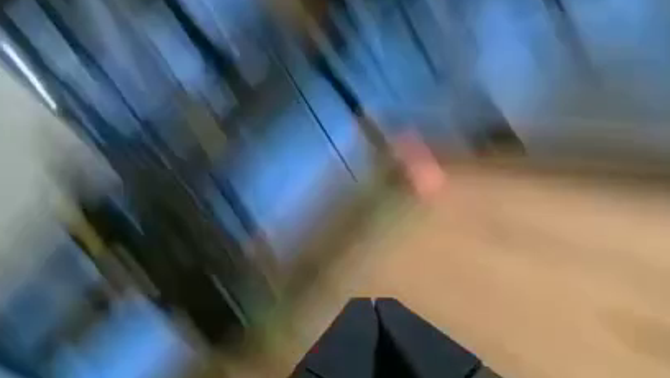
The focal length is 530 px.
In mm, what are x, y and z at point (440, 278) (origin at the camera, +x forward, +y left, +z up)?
(489, -97, -83)

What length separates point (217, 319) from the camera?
0.68 m

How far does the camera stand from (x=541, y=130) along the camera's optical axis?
0.55 metres

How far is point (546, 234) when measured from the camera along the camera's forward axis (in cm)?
45.1

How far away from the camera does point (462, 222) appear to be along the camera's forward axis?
52.4cm

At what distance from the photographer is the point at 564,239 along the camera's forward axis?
0.43 m

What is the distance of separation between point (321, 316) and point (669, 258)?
32.3cm

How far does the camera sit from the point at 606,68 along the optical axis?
1894 millimetres

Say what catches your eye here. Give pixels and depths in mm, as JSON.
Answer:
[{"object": "pink flower", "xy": [414, 171], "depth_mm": 639}]

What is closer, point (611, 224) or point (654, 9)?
point (611, 224)

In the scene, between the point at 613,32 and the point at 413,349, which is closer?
the point at 413,349

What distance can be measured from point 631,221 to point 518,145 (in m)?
0.17

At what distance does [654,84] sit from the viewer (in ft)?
5.59

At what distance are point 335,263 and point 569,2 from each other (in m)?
2.12

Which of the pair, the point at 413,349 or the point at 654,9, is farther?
the point at 654,9

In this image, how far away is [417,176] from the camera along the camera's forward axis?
628 millimetres

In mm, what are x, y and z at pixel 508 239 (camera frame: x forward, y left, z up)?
(473, -153, -45)

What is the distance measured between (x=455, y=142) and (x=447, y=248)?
16.6cm
